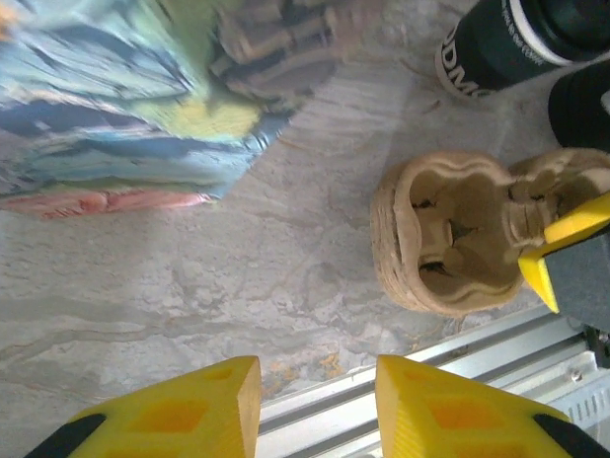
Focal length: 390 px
Assess if the takeout coffee at [480, 55] is at a larger distance from the camera than the printed carton at [119, 103]. (yes/no)
Answer: Yes.
Which is further into the scene, the surface at [569, 400] or the surface at [250, 252]? Tell me briefly.
Answer: The surface at [569, 400] is more distant.
Depth to the surface at [274, 447], please. I need it in centimeters. Round it. Tell me briefly.
Answer: It's about 27 centimeters away.
